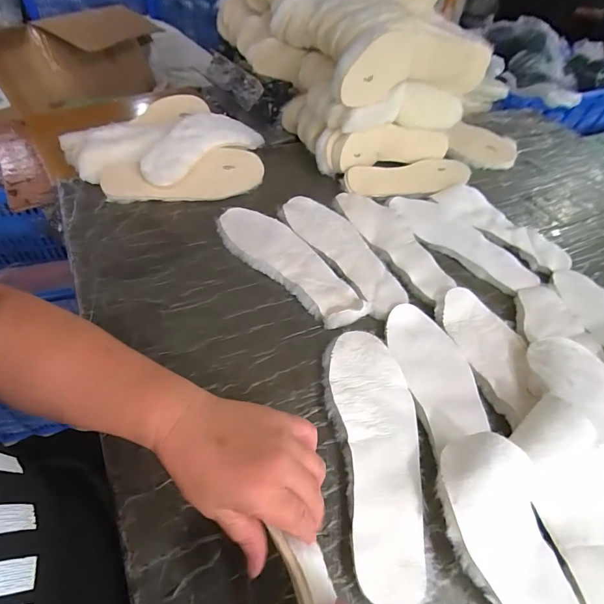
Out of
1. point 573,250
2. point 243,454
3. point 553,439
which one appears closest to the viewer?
point 243,454

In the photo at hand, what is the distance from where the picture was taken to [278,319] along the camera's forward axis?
50.0 cm

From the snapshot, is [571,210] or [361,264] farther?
[571,210]

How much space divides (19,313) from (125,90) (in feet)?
3.274

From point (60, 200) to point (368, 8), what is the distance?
0.607 m

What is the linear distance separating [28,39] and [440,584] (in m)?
1.337

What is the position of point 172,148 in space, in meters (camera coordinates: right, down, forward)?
(-0.225, -0.267, 0.620)

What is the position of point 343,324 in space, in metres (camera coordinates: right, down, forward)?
(0.055, 0.030, 0.489)

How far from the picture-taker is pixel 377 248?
0.598 metres

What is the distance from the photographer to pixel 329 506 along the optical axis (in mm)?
360

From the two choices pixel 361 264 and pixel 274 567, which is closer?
pixel 274 567

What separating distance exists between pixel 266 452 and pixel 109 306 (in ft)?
1.105

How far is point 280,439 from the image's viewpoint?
26.7cm

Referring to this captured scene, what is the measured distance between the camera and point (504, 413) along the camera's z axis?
0.439 meters

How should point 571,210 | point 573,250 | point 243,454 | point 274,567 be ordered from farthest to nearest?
point 571,210
point 573,250
point 274,567
point 243,454

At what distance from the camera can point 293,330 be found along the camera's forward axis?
1.606 feet

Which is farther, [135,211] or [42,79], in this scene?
[42,79]

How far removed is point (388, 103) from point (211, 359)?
1.797 ft

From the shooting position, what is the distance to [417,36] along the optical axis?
22.65 inches

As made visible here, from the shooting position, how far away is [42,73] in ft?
3.126

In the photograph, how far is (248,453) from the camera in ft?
0.814

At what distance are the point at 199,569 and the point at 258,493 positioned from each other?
0.138 m

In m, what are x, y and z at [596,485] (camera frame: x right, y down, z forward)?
(0.282, 0.177, 0.363)
